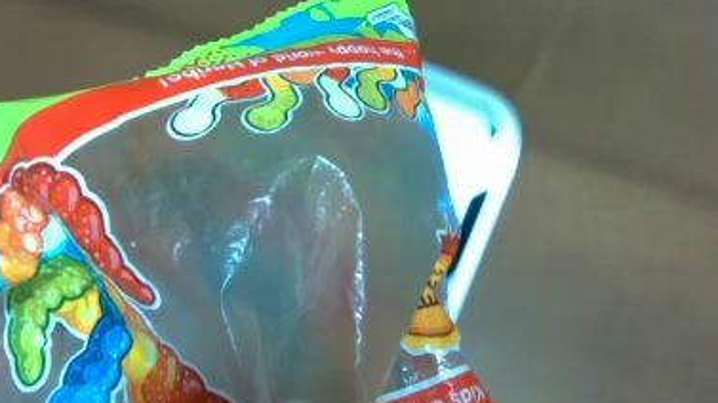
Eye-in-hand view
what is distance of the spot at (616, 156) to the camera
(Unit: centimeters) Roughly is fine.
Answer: 35 cm.
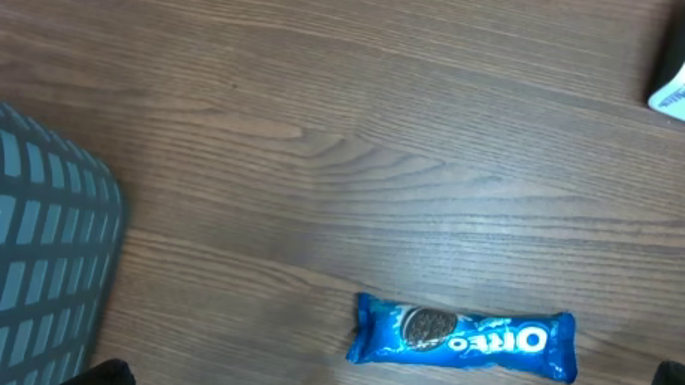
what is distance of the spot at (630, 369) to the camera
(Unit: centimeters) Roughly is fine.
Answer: 41 cm.
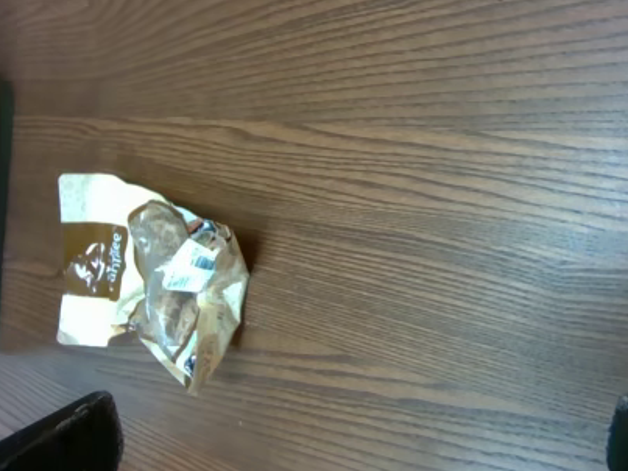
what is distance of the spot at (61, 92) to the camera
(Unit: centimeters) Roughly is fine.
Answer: 57 cm.
